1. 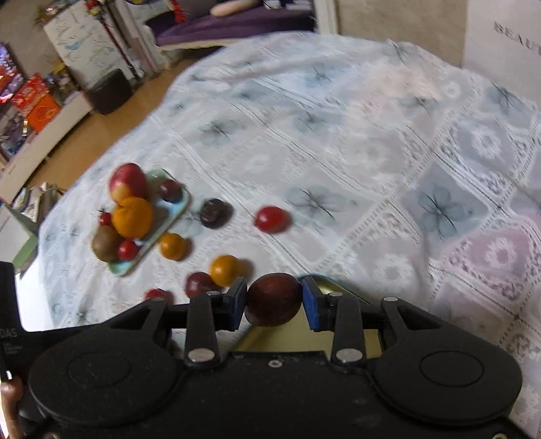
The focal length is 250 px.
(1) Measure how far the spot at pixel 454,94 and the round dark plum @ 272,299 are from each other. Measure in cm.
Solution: 45.1
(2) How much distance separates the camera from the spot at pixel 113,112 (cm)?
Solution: 174.0
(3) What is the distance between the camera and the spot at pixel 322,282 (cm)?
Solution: 25.0
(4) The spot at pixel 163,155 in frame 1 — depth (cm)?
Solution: 44.8
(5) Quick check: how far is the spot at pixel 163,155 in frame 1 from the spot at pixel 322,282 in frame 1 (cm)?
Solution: 38.4
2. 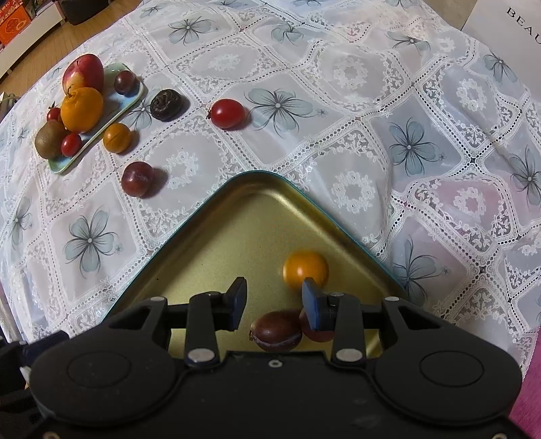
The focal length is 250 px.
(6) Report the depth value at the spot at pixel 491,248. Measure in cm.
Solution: 17.9
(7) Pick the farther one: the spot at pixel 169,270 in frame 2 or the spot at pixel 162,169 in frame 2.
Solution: spot at pixel 162,169 in frame 2
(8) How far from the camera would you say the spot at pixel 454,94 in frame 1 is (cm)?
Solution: 31.9
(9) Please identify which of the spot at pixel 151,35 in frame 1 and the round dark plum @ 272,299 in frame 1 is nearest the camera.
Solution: round dark plum @ 272,299 in frame 1
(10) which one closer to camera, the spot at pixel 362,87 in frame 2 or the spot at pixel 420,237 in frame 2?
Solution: spot at pixel 420,237 in frame 2
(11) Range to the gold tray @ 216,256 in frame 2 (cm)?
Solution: 22.6
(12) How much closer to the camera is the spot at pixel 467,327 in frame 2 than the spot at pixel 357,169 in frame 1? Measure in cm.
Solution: 18.5
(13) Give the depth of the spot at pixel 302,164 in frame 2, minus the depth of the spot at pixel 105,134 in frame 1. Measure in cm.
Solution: -131.2
